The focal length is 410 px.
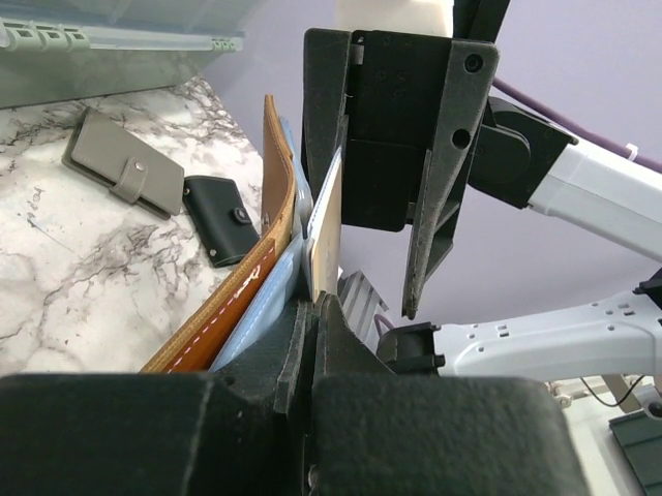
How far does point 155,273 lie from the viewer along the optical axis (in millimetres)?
362

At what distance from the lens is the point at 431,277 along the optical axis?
69.4 centimetres

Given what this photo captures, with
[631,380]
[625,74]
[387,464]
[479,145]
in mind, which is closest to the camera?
[387,464]

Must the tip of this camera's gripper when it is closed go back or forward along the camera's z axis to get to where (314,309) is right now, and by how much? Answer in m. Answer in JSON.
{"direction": "back", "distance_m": 0.024}

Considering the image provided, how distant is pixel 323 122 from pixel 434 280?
553 mm

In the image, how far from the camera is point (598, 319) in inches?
14.03

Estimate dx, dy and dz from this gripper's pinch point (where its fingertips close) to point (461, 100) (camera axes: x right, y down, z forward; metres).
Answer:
(0.063, -0.086, 0.028)

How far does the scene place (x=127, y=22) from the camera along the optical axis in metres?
0.300

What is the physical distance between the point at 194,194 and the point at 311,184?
0.295 metres

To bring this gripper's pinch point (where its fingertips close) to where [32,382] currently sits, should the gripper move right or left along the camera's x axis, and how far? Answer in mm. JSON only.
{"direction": "left", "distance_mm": 18}

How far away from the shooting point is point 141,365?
1.006 feet

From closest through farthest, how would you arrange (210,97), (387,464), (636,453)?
(387,464), (210,97), (636,453)

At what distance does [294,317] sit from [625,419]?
2891 millimetres

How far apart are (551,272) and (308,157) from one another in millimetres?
584

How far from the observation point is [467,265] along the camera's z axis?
673 mm

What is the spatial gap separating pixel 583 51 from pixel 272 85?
17.17 inches

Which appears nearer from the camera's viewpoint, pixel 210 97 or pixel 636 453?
pixel 210 97

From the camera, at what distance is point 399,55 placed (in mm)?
185

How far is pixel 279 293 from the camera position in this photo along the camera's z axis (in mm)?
108

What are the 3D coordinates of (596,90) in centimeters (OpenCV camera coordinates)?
(34.3, -21.3, 52.6)

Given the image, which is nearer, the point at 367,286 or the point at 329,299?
the point at 329,299

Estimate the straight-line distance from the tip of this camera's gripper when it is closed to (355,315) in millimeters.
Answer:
507

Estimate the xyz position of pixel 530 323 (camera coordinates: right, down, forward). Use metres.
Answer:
(0.186, 0.068, 0.384)

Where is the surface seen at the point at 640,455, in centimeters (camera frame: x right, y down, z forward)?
(160.0, 105.7, 209.7)

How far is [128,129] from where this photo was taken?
42.5cm

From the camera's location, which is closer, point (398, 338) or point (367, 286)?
point (398, 338)

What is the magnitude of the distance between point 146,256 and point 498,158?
0.299 metres
